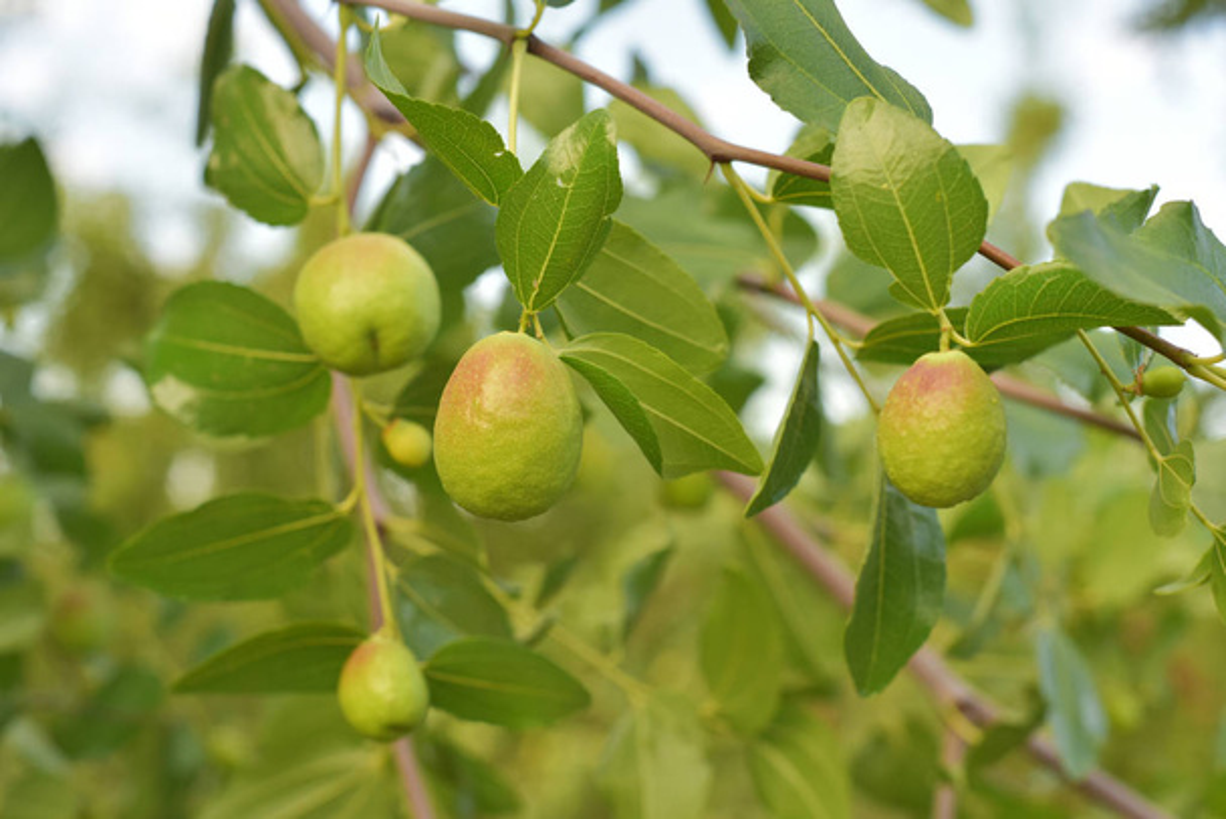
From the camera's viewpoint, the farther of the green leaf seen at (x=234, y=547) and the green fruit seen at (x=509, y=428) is the green leaf.
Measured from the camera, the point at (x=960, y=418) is 0.237 metres away.
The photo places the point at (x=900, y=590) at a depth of 0.274 metres.
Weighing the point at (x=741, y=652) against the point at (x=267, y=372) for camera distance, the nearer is the point at (x=267, y=372).
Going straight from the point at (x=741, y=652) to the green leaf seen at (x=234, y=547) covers 0.155 metres.
